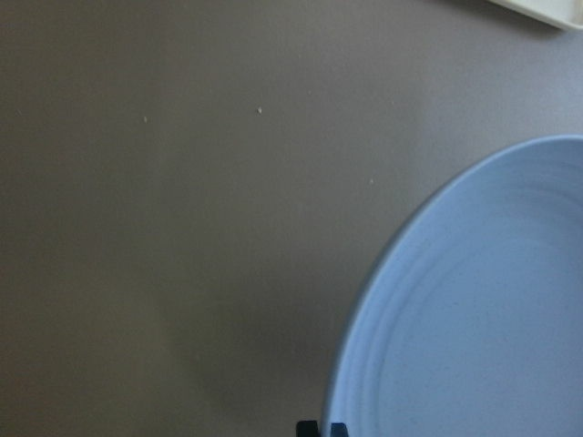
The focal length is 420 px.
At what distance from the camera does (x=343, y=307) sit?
0.270 m

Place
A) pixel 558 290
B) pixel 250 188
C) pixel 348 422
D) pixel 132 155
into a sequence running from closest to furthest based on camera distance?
pixel 348 422 < pixel 558 290 < pixel 132 155 < pixel 250 188

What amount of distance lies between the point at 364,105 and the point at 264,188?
89mm

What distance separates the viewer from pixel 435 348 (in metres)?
0.189

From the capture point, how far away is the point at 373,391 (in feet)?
0.585

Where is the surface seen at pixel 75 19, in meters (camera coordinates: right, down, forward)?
(-0.115, -0.107, 0.224)

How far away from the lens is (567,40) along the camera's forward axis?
0.345m

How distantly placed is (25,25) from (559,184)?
27.4cm

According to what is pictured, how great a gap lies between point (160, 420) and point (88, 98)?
0.178 metres

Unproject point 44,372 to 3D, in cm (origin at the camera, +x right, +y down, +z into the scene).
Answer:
(-12.6, 7.7, 21.4)

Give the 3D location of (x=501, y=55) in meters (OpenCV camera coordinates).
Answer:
(0.159, -0.125, 0.320)

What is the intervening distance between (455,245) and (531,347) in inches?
2.80

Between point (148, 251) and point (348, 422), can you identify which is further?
point (148, 251)

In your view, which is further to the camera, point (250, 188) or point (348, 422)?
point (250, 188)

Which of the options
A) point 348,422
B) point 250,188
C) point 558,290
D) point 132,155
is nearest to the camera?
point 348,422

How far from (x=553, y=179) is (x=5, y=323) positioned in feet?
0.889

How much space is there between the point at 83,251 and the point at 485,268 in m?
0.200

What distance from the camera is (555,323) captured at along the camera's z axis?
0.684ft

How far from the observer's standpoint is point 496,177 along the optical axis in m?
0.183

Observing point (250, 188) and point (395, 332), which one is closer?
point (395, 332)

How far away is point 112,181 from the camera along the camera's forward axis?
228 millimetres

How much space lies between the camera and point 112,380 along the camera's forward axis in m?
0.225

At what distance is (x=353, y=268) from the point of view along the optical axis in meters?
0.274
